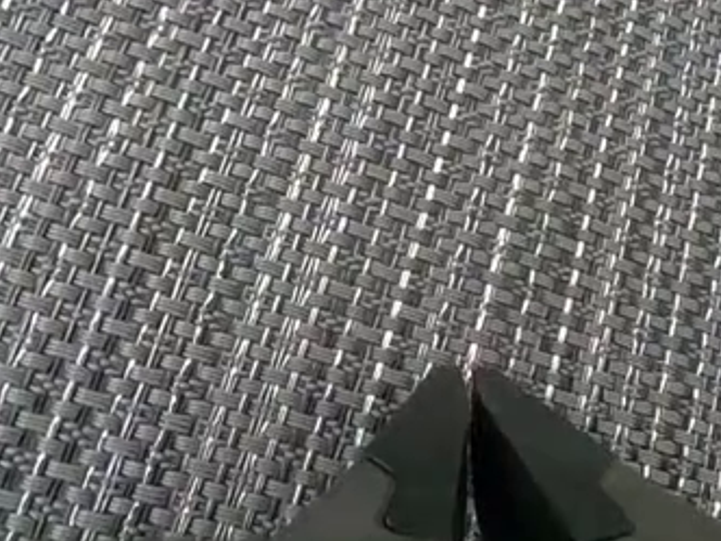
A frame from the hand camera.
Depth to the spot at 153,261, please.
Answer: I'd say 10.8 cm.
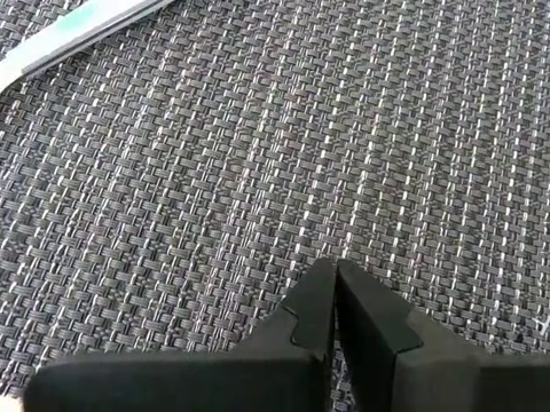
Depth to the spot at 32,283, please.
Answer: I'd say 10.4 cm.
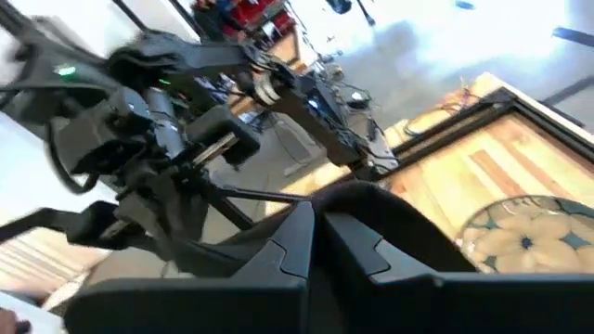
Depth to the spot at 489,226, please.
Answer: I'd say 52.5 cm.
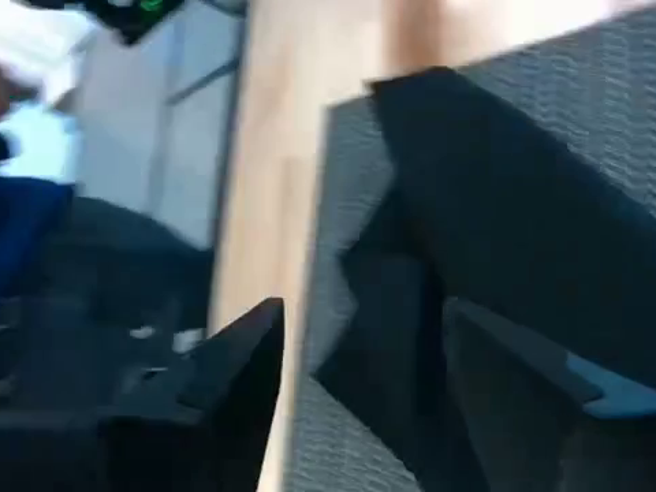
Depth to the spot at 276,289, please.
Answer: I'd say 30.8 cm.
